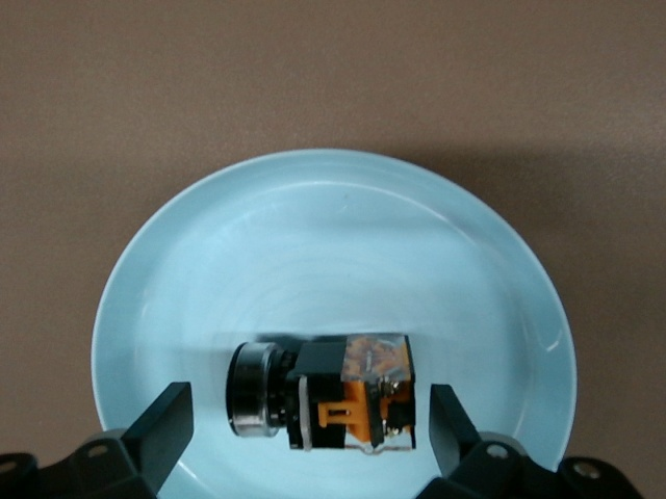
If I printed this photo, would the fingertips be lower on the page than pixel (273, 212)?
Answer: yes
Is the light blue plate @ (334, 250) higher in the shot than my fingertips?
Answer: yes
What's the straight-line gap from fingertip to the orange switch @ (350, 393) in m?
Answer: 0.034
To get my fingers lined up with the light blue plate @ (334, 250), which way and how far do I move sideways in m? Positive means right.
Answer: 0.010
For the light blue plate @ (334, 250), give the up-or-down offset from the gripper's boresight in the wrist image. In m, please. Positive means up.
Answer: 0.064
